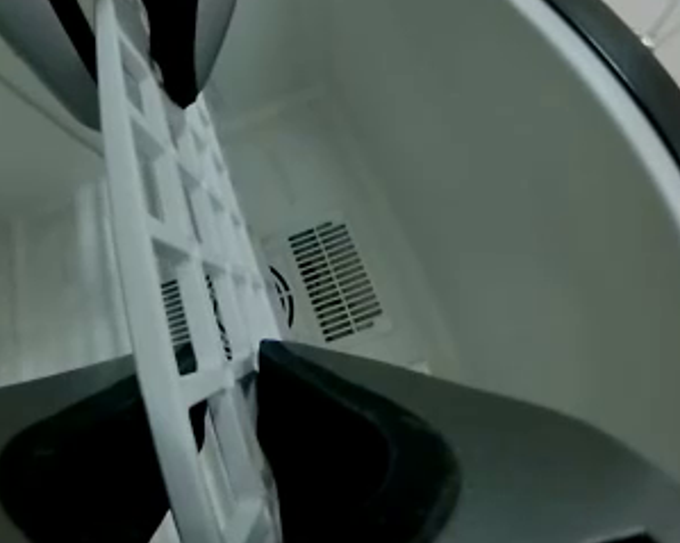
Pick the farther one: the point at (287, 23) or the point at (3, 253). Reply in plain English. Of the point at (287, 23) and the point at (3, 253), the one with the larger depth is the point at (3, 253).
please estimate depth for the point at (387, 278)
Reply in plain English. From the viewpoint of this photo, the point at (387, 278) is 0.277 metres away.
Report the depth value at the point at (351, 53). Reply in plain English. The distance from the camera to the point at (351, 53) is 0.197 metres.
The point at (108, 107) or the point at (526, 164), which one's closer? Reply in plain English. In the depth comparison of the point at (526, 164) and the point at (108, 107), the closer one is the point at (108, 107).
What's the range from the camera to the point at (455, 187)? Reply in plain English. The range from the camera to the point at (455, 187) is 0.164 metres.
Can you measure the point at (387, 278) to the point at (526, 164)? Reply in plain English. The Euclidean distance from the point at (387, 278) to the point at (526, 164) measures 0.172 metres.
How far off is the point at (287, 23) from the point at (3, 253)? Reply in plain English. The point at (3, 253) and the point at (287, 23) are 0.374 metres apart.
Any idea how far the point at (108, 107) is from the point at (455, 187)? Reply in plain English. The 3D distance between the point at (108, 107) and the point at (455, 187) comes to 0.151 metres.
